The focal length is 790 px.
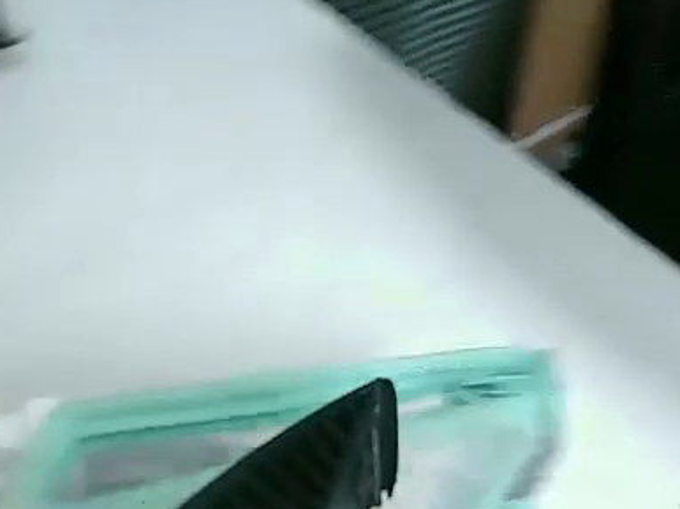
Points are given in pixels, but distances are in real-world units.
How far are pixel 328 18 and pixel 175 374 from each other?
0.36m

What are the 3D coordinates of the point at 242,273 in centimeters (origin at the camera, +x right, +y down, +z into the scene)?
(-5.6, 1.1, 47.5)

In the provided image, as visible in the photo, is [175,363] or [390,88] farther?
[390,88]

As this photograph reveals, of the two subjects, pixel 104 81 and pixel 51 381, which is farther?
pixel 104 81

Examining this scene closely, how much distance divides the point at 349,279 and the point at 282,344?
0.06m

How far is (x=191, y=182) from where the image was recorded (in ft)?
1.72

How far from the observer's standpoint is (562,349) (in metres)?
0.46

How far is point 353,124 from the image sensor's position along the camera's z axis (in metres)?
0.58

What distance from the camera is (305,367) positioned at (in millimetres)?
435

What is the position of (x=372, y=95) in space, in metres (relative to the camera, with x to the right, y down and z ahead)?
(0.025, -0.119, 0.601)

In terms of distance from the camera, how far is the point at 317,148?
0.56m

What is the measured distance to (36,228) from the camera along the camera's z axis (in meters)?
0.49

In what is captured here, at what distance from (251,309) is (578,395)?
0.630ft

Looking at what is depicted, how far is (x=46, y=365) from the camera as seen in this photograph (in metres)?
0.42

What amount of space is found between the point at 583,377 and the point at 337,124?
0.832 feet

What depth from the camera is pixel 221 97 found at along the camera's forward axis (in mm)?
584

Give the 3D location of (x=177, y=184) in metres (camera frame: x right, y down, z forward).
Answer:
(-0.101, -0.044, 0.521)

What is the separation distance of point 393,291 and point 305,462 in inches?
14.39

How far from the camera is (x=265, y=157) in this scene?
0.55 metres

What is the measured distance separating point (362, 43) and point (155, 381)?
1.127 feet
